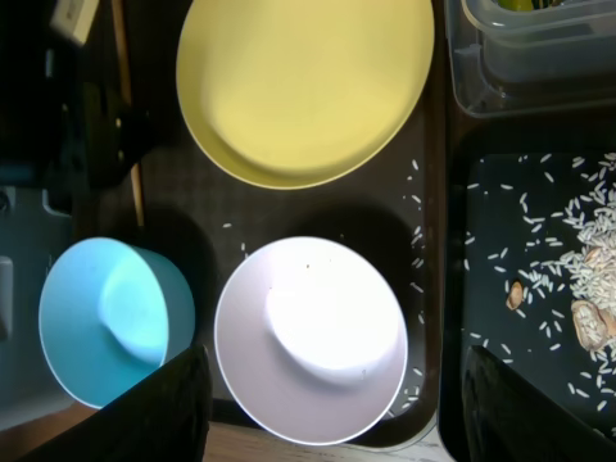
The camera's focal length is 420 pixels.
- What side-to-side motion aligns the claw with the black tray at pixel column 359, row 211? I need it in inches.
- 0.7 in right
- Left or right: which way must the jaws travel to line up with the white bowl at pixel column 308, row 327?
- left
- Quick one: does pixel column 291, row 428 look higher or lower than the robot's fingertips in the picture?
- lower
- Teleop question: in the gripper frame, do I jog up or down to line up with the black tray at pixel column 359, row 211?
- down
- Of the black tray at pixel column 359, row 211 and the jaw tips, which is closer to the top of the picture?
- the black tray at pixel column 359, row 211
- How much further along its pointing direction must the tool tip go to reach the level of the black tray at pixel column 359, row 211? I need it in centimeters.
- 18.6 cm
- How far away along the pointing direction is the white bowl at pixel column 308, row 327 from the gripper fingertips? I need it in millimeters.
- 159 mm
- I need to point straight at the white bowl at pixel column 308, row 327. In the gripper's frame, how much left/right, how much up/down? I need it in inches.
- 0.7 in left, 4.3 in down
